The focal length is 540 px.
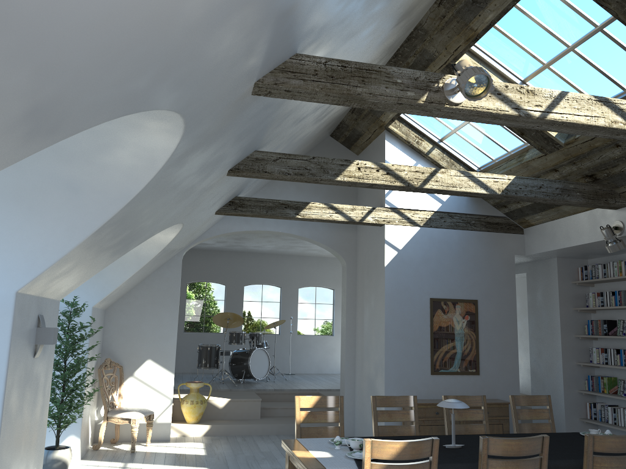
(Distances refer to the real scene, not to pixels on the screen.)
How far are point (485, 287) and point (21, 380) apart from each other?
606 cm

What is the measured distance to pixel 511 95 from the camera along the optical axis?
3.73 m

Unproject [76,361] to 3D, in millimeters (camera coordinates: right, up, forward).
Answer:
(-2515, -1350, 5771)

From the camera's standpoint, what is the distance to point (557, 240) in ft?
24.2

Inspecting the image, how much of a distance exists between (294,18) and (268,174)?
2.58 metres

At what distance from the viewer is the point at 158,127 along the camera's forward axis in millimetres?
3101

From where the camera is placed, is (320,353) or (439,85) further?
(320,353)

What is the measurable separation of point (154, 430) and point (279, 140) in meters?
4.60

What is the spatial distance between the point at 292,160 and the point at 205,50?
9.93 ft

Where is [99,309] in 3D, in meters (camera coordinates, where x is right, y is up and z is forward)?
(-2.83, -0.99, 7.17)

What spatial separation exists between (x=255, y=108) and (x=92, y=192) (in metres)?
1.25

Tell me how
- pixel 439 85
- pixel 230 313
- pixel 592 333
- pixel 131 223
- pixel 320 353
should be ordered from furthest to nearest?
pixel 320 353 → pixel 230 313 → pixel 592 333 → pixel 131 223 → pixel 439 85

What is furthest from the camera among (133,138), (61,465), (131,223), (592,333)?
(592,333)

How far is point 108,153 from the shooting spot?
3338 mm

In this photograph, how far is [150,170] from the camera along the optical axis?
3.49 meters

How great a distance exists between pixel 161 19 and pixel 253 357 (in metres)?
9.57

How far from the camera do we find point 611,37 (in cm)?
489

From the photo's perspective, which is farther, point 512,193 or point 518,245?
point 518,245

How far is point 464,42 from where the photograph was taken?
5.52 metres

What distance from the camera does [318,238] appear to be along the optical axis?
8687 millimetres

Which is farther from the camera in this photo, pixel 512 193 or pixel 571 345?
pixel 571 345

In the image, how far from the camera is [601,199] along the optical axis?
616cm

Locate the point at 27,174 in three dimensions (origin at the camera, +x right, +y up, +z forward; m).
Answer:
(-1.79, 0.38, 3.40)
